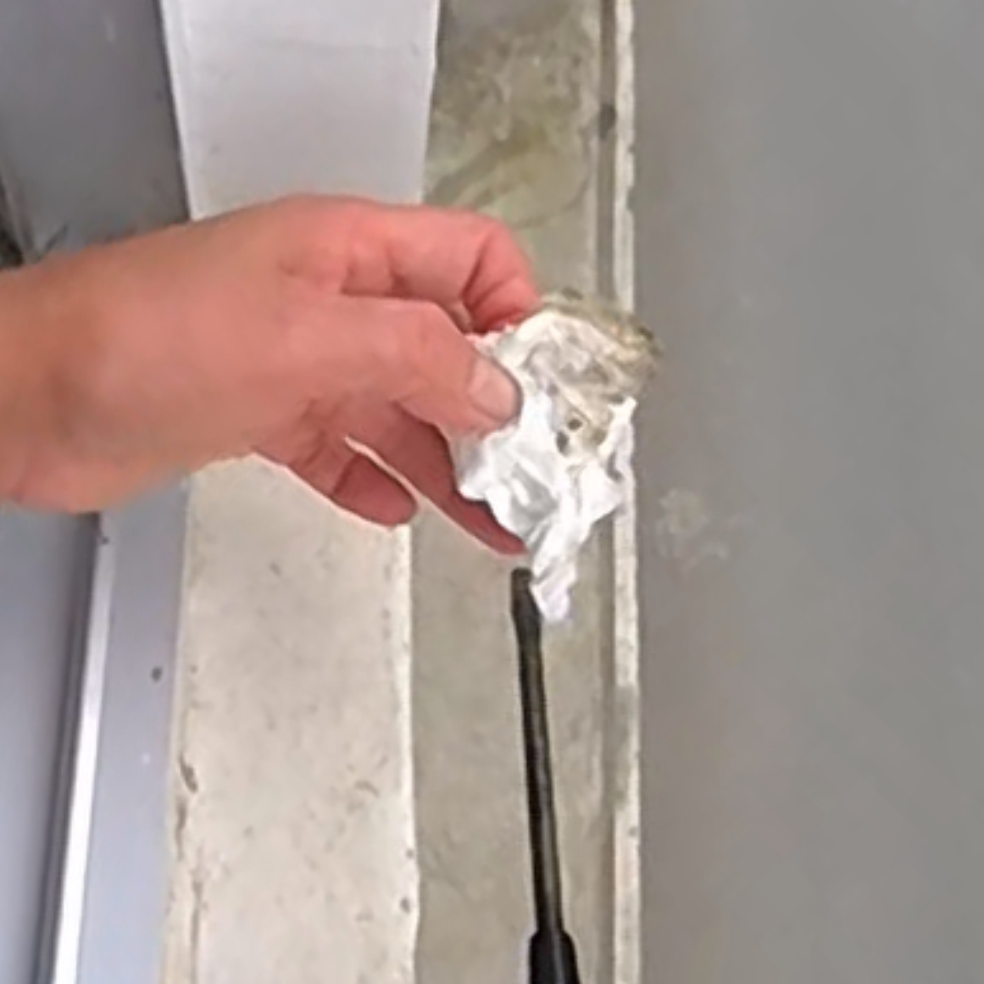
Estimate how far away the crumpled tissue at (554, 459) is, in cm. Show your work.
Endpoints: (612, 313), (541, 617)
Physical size ≈ 6.8 cm
Apparent size = √((612 − 541)² + (617 − 313)²) = 312 px
Focal length ≈ 1490 px
Depth = focal length × physical size / apparent size = 1490 × 6.8 / 312 = 32.5 cm
